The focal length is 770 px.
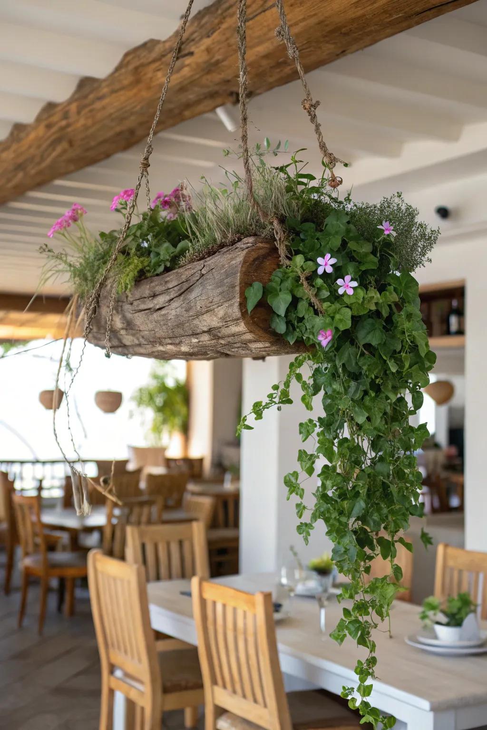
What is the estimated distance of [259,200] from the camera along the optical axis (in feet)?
4.91

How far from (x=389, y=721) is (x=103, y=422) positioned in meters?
11.3

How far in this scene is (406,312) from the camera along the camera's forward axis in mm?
1325

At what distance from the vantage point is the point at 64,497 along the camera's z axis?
7539mm

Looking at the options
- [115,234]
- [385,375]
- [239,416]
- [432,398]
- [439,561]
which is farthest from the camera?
[239,416]

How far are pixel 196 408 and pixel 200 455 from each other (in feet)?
2.44

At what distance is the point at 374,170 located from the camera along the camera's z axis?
4066mm

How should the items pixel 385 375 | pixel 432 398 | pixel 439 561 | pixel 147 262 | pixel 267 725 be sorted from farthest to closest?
pixel 432 398, pixel 439 561, pixel 267 725, pixel 147 262, pixel 385 375

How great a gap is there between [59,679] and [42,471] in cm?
704

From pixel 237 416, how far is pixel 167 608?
852cm

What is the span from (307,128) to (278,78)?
1199 mm

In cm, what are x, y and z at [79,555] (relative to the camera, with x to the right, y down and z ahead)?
(-131, 152, 612)

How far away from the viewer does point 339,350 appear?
1344 mm

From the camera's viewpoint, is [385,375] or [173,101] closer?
[385,375]

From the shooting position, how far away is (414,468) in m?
1.41

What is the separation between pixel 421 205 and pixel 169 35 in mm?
2213

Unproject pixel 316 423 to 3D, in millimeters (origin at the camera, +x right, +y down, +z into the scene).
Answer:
(143, 114, 1510)

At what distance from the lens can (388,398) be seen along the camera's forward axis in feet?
4.51

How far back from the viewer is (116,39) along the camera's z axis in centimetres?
263

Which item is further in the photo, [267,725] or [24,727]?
[24,727]

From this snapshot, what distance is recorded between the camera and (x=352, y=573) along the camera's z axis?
55.3 inches

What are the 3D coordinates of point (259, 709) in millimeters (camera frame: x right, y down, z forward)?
(53, 1147, 2559)
